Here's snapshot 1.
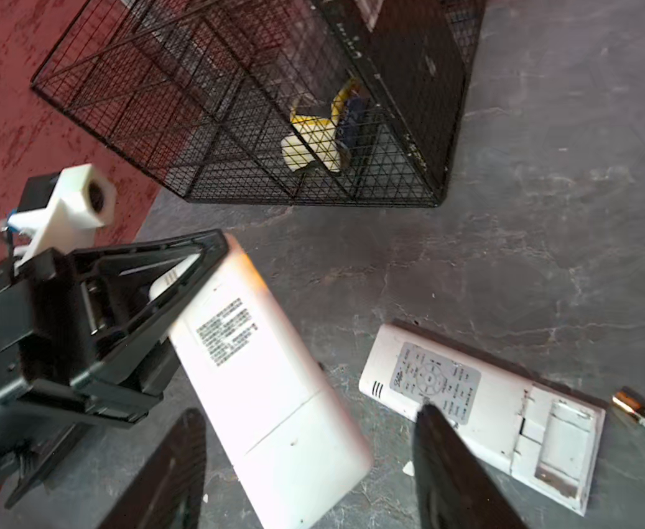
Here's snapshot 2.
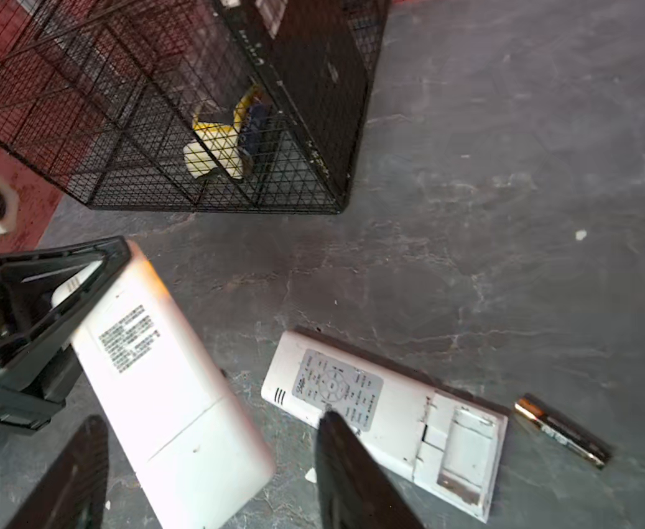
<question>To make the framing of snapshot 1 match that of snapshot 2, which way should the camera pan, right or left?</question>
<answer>right</answer>
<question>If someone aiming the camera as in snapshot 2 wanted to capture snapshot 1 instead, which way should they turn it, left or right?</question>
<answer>left</answer>
